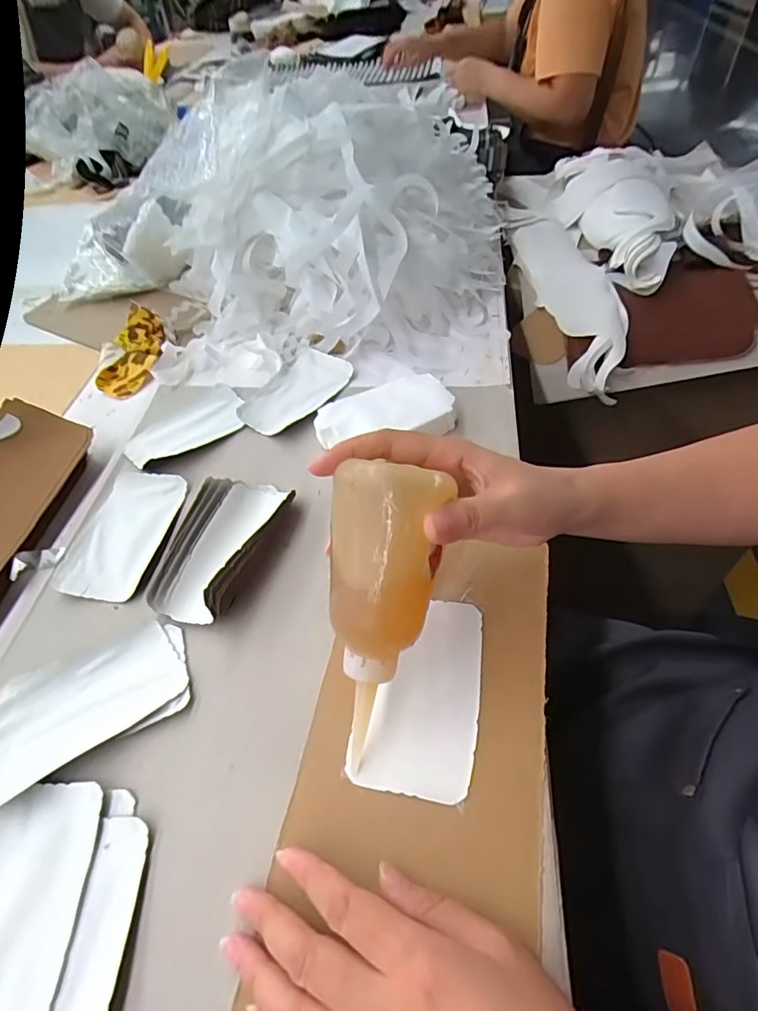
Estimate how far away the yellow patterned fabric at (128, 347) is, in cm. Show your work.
Edge pixels: (149, 309), (113, 398)
Actual size ~ 10.5 cm
Apparent size = sqrt((149 - 113)**2 + (398 - 309)**2) = 96 px
Focal length ~ 510 px
Distance = focal length * actual size / apparent size = 510 * 10.5 / 96 = 55.8 cm
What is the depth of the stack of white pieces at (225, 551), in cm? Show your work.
Edge pixels: (250, 485), (170, 621)
Actual size ~ 11.9 cm
Apparent size = sqrt((250 - 170)**2 + (621 - 485)**2) = 158 px
Distance = focal length * actual size / apparent size = 510 * 11.9 / 158 = 38.4 cm
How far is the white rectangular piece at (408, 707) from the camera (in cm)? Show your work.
Edge pixels: (441, 601), (403, 796)
Actual size ~ 12.2 cm
Apparent size = sqrt((441 - 403)**2 + (796 - 601)**2) = 199 px
Distance = focal length * actual size / apparent size = 510 * 12.2 / 199 = 31.3 cm
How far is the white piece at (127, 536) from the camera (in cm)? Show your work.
Edge pixels: (155, 473), (86, 599)
Actual size ~ 11.5 cm
Apparent size = sqrt((155 - 86)**2 + (599 - 473)**2) = 144 px
Distance = focal length * actual size / apparent size = 510 * 11.5 / 144 = 40.7 cm
